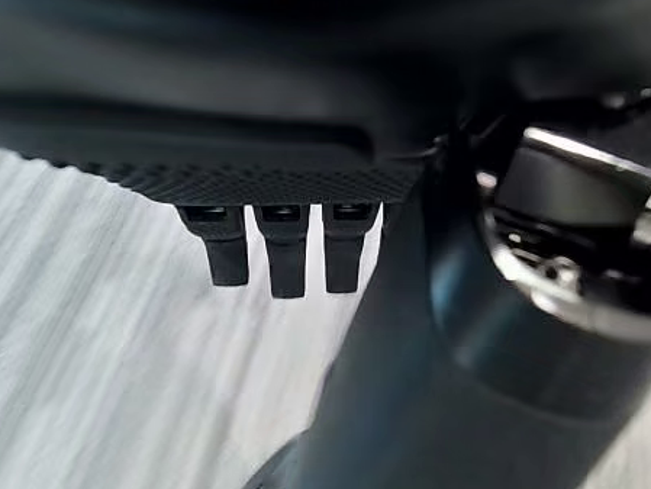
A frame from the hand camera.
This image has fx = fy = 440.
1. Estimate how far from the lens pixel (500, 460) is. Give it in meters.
0.068 meters
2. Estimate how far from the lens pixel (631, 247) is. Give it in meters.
0.062 meters
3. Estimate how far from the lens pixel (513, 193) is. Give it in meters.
0.062 meters
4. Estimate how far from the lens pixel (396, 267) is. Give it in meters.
0.073 meters
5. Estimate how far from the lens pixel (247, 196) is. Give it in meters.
0.089 meters
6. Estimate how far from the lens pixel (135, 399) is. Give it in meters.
0.622 meters
